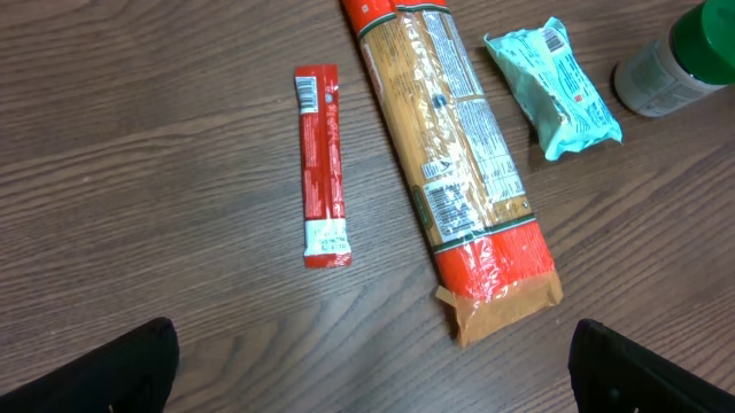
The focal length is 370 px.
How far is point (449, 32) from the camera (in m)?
0.29
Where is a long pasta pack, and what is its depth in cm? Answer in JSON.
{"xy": [467, 194], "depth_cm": 26.9}
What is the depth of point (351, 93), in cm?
30.4
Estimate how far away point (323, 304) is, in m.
0.27
